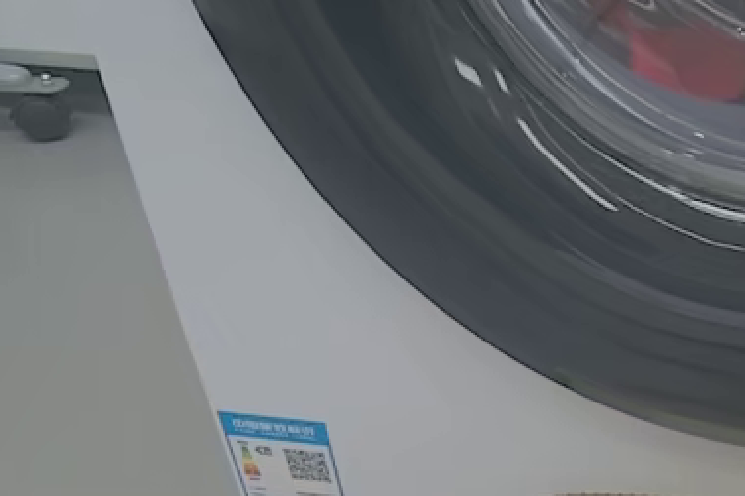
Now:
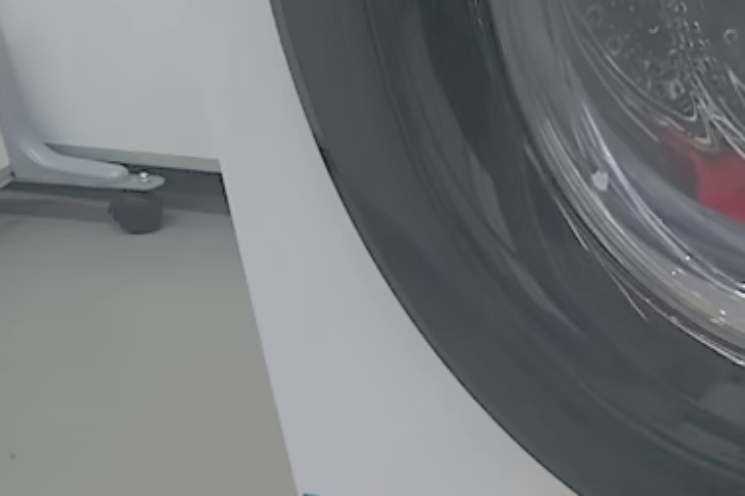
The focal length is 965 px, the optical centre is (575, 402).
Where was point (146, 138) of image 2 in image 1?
[43, 37]
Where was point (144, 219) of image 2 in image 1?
[50, 125]
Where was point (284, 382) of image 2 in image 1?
[191, 292]
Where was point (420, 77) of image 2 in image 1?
out of view
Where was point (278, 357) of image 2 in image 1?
[182, 264]
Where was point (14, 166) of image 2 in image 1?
out of view
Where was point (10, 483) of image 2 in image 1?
out of view
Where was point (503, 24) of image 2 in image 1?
out of view
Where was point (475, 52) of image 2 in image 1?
out of view
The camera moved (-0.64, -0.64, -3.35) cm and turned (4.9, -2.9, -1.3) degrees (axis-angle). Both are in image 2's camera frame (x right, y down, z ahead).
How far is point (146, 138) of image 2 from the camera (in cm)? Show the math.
Same point in image 1: (43, 37)
Lens distortion: too large to triangulate
Estimated depth ≈ 108.0 cm
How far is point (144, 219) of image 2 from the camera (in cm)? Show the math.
Same point in image 1: (50, 125)
Lens distortion: too large to triangulate
Estimated depth ≈ 109.8 cm
